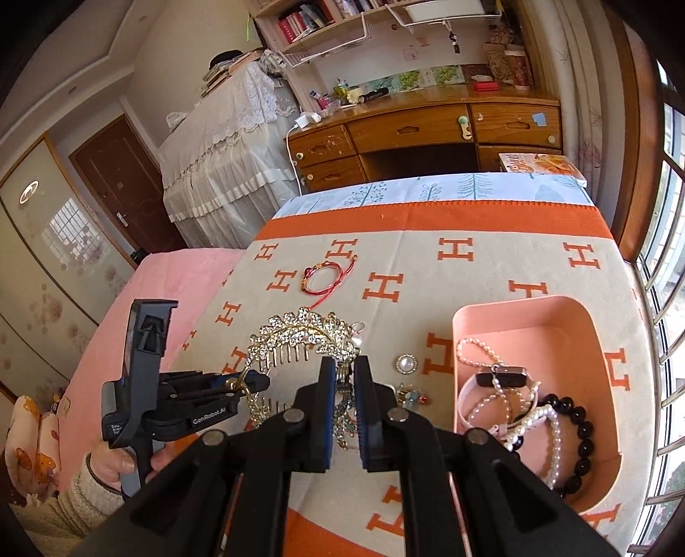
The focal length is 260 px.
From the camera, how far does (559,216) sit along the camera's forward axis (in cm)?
26.6

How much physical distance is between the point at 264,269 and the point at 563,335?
1.478 feet

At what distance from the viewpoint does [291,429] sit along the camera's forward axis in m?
0.07

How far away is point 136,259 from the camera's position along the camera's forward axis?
2156 millimetres

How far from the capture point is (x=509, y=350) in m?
0.20

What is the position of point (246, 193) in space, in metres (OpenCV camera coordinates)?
(-0.539, -0.570, 1.318)

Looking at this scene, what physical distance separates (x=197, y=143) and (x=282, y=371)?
5.816ft

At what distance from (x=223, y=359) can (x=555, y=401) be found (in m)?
0.40

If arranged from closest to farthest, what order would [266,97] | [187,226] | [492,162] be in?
[492,162] < [266,97] < [187,226]

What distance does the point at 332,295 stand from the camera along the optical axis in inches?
13.43

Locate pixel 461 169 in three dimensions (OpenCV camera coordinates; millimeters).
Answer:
(480, -512, 896)

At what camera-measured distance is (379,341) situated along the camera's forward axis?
269mm

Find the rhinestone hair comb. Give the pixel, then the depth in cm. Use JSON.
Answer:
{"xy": [300, 332], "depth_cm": 12.8}

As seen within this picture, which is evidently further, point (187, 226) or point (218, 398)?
point (187, 226)

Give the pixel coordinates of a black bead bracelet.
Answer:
(585, 429)

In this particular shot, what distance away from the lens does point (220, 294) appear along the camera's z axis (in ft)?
1.53

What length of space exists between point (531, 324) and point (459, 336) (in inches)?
2.96

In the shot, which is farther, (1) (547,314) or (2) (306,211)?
(2) (306,211)

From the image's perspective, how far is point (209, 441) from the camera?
0.06m
